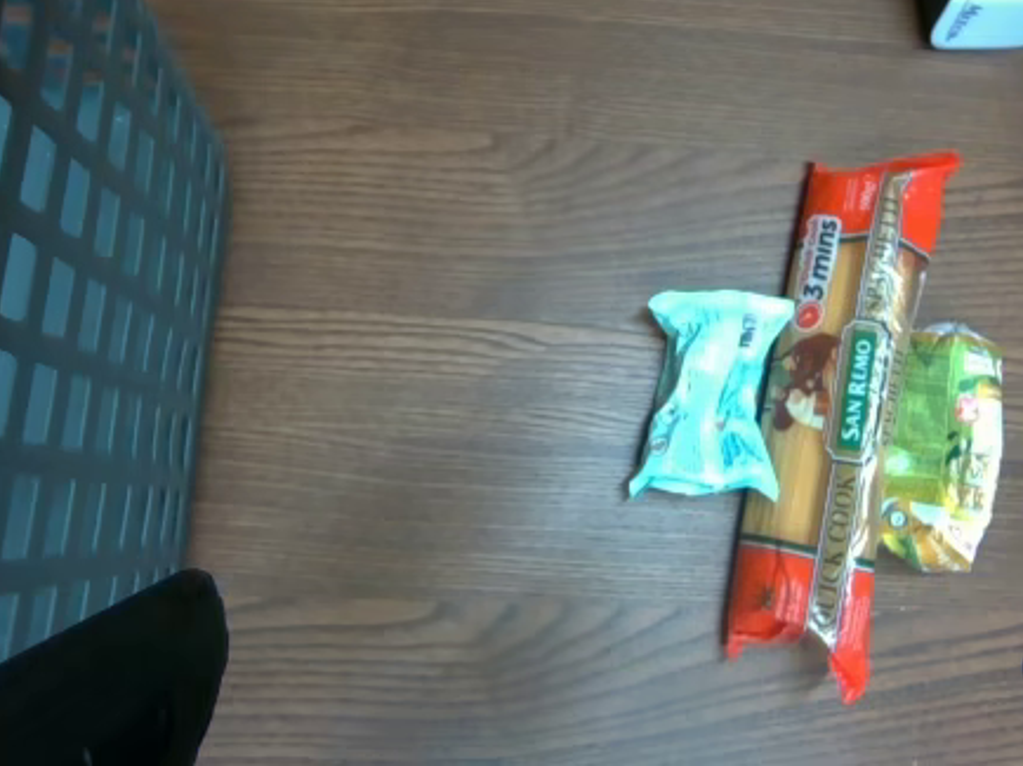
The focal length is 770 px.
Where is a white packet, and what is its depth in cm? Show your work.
Position in the image: (708, 451)
Endpoints: (703, 492), (721, 293)
Span in pixels = sqrt((721 - 703)**2 + (492 - 293)**2) = 200 px
True span ~ 11.5 cm
Depth = focal length * true span / span in pixels = 770 * 11.5 / 200 = 44.3 cm
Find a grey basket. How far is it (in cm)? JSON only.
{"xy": [41, 149], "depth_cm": 25.4}
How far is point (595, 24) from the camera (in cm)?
51.5
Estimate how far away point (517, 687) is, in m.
0.418
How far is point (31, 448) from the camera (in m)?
0.258
